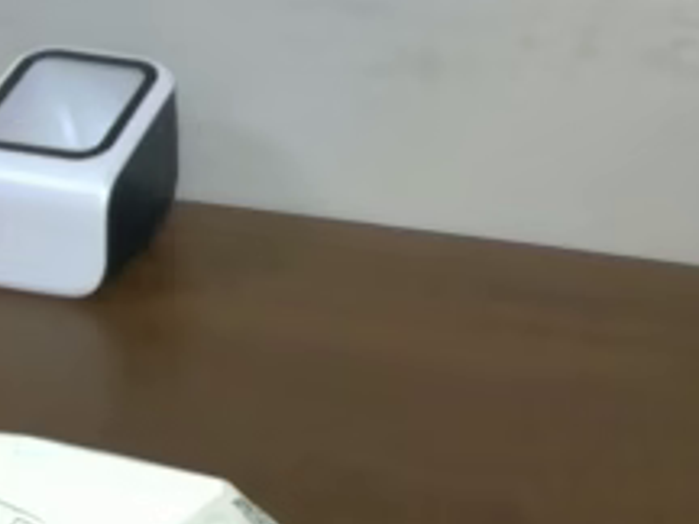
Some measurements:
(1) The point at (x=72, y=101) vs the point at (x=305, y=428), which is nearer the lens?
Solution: point at (x=305, y=428)
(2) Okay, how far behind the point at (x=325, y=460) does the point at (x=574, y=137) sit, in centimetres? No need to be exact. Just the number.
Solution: 17
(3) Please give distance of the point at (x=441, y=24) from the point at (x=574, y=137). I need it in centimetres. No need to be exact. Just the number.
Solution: 10
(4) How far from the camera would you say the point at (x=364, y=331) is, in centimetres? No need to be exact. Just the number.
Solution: 52
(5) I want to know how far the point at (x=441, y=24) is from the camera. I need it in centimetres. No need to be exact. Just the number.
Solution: 59
